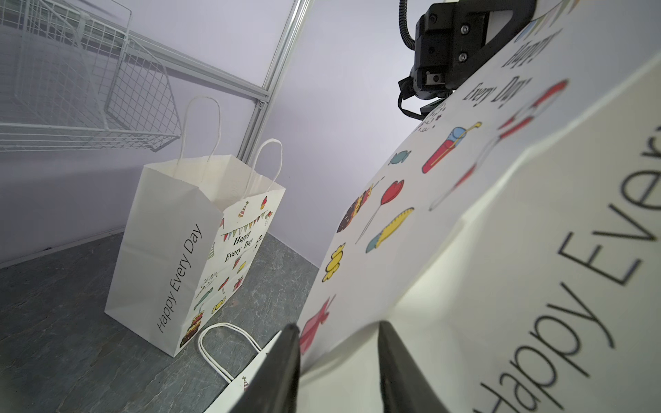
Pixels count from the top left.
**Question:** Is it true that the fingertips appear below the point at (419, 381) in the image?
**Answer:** No.

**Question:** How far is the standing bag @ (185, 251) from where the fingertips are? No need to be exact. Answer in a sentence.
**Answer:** The Euclidean distance from the gripper fingertips to the standing bag @ (185, 251) is 33 cm.

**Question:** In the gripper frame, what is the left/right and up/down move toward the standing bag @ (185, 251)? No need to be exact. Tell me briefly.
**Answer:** It's 22 cm left and 13 cm down.

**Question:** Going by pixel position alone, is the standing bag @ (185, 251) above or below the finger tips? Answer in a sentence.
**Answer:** In the 2D image, the standing bag @ (185, 251) is above the finger tips.

